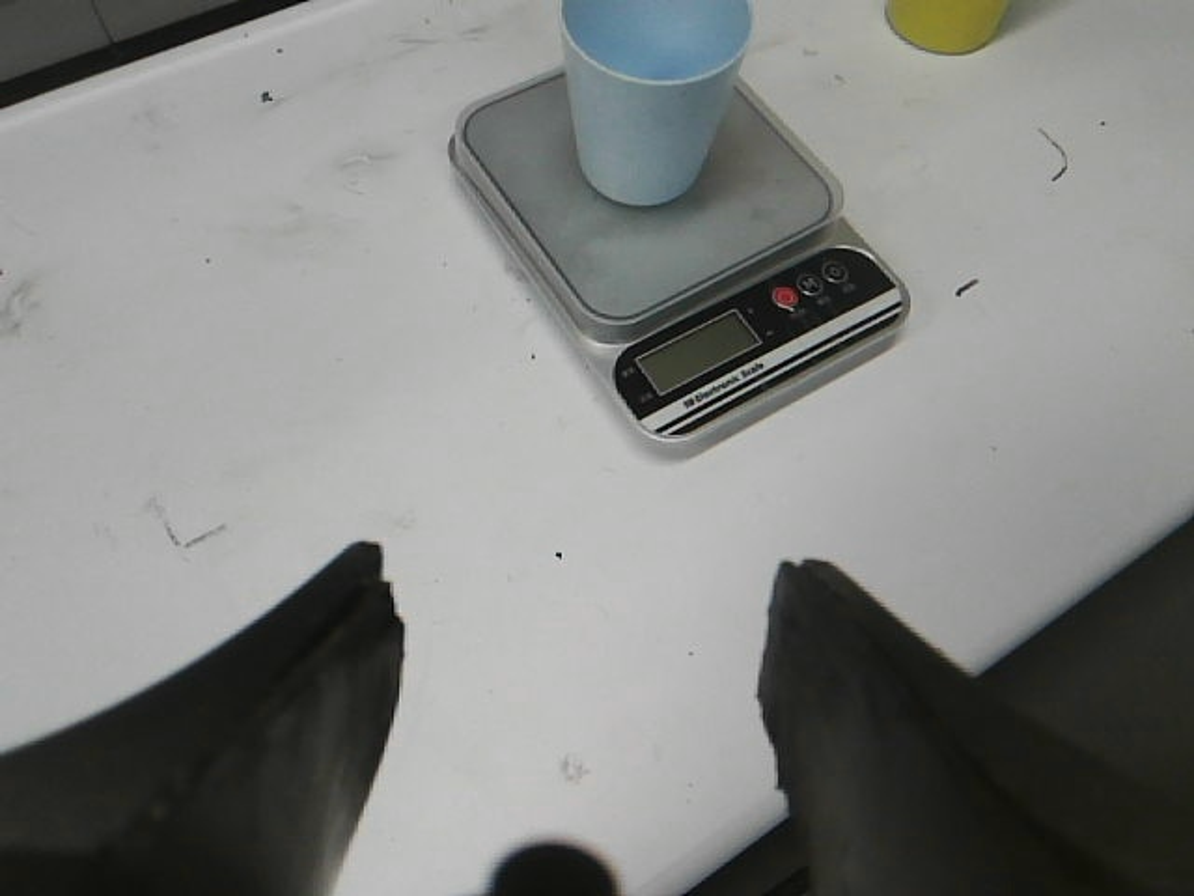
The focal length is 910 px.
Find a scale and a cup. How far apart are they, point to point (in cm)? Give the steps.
Scale: at (711, 307), depth ~ 41.0 cm
Cup: at (631, 98), depth ~ 34.7 cm
Gap across the image ~ 8.1 cm
Depth gap = 41.0 - 34.7 = 6.3 cm
Straight-line distance = sqrt(gap across the image**2 + depth gap**2) = sqrt(8.1**2 + 6.3**2) = 10.3 cm
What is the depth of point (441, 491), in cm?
38.5
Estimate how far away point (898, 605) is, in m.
0.37
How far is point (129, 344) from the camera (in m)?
0.41
